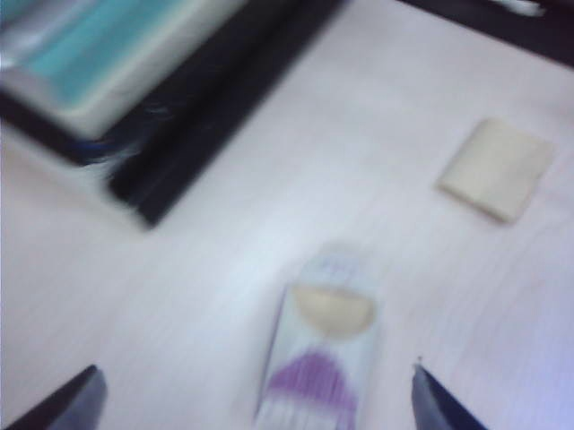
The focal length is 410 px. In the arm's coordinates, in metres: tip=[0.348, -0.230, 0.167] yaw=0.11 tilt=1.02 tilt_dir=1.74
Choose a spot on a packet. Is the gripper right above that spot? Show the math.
Packet: at (498, 167)
Spot straight below the gripper: (294, 412)
Gap right in the picture ~ 0.135 m
Gap up in the picture ~ 0.153 m
Picture right, in the arm's axes = (cos(yaw), sin(yaw)) = (cos(0.11), sin(0.11)) = (0.994, 0.110)
Picture up, in the arm's axes = (-sin(yaw), cos(yaw)) = (-0.110, 0.994)
Move = gap right * picture right + gap up * picture up = 0.135 * (0.994, 0.110) + 0.153 * (-0.110, 0.994) = (0.117, 0.167) m
New position = tip + move = (0.348, -0.230) + (0.117, 0.167) = (0.465, -0.063) m
Length of the move = sqrt(0.117**2 + 0.167**2) = 0.204 m
Lined up (within 0.02 m)? 0.204 >= 0.02, so no
